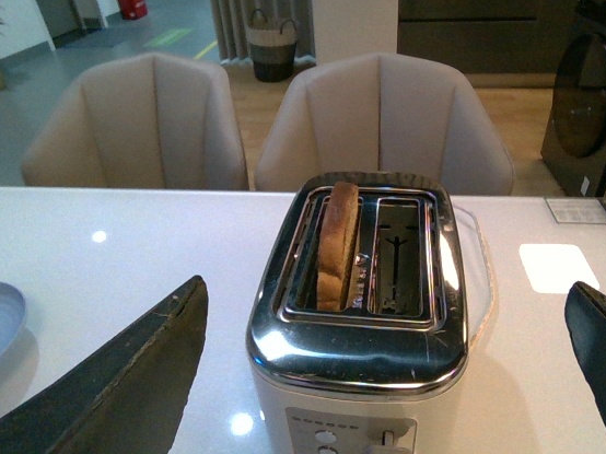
(1) Does the bread at (334, 259) appear on the left or right relative to the tool tip? Use a full sentence.
Solution: Relative to the gripper, the bread at (334, 259) is on the left.
(2) Looking at this frame, how far are the fingertips from the toaster at (358, 377)? In centimeters, please. No need to be exact. Use a full sentence.
Solution: The toaster at (358, 377) is located 18 cm from the end effector's fingertips.
(3) How far is it, along the gripper's heading, from the fingertips to the bread at (334, 259)? In centimeters, please. No need to be exact. Use a full sentence.
Solution: To be level with the bread at (334, 259), the gripper must still advance 17 cm.
